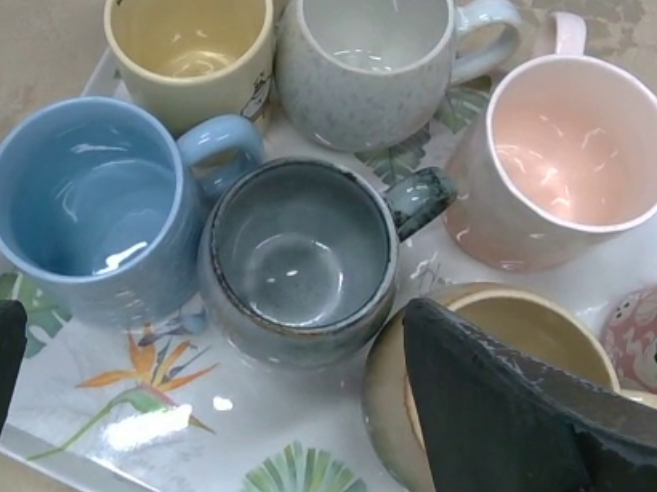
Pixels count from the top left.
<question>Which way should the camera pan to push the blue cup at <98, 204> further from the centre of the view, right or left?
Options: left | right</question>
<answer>right</answer>
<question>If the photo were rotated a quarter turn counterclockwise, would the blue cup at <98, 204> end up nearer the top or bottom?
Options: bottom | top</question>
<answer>bottom</answer>
